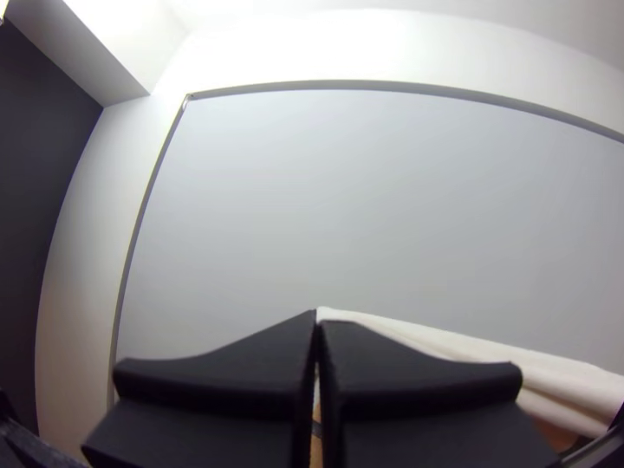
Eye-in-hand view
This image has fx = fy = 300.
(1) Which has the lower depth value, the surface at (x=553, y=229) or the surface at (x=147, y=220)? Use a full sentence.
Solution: Of the surface at (x=553, y=229) and the surface at (x=147, y=220), the camera is closer to the surface at (x=553, y=229).
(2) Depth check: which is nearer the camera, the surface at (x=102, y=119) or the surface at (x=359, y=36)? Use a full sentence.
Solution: Comparing the surface at (x=102, y=119) with the surface at (x=359, y=36), the nearer to the camera is the surface at (x=359, y=36).
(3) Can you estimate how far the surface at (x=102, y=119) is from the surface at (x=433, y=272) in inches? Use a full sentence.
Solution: The direct distance between the surface at (x=433, y=272) and the surface at (x=102, y=119) works out to 63.1 inches.
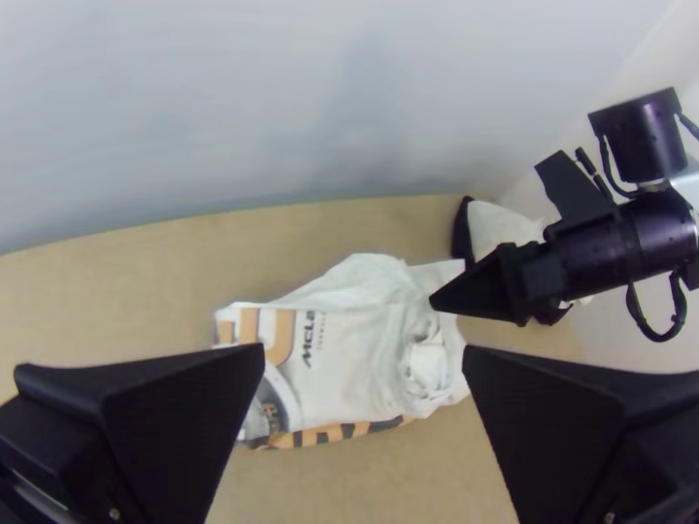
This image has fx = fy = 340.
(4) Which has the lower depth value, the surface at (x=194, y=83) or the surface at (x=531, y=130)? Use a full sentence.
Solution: Of the surface at (x=194, y=83) and the surface at (x=531, y=130), the camera is closer to the surface at (x=194, y=83).
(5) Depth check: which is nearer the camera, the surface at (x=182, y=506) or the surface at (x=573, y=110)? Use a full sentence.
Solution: Comparing the surface at (x=182, y=506) with the surface at (x=573, y=110), the nearer to the camera is the surface at (x=182, y=506).
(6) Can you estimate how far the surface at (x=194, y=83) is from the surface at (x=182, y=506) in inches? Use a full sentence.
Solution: The direct distance between the surface at (x=182, y=506) and the surface at (x=194, y=83) works out to 14.6 inches.
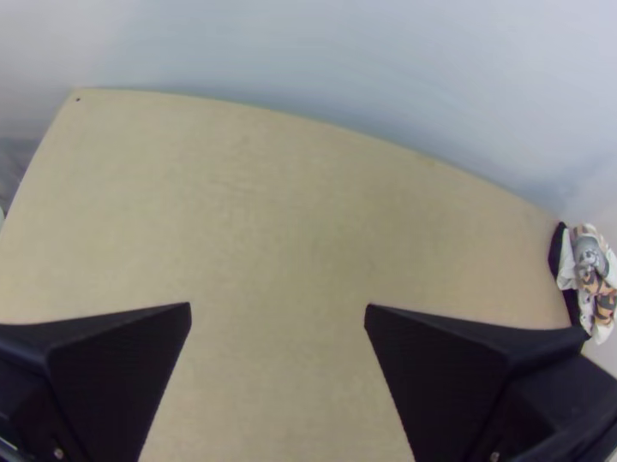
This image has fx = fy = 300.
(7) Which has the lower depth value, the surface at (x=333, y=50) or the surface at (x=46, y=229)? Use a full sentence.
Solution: Of the surface at (x=333, y=50) and the surface at (x=46, y=229), the camera is closer to the surface at (x=46, y=229).
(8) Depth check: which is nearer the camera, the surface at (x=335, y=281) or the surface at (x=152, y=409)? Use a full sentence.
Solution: Comparing the surface at (x=335, y=281) with the surface at (x=152, y=409), the nearer to the camera is the surface at (x=152, y=409).
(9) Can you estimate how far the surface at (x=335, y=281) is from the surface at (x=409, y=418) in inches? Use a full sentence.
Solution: The direct distance between the surface at (x=409, y=418) and the surface at (x=335, y=281) works out to 10.3 inches.
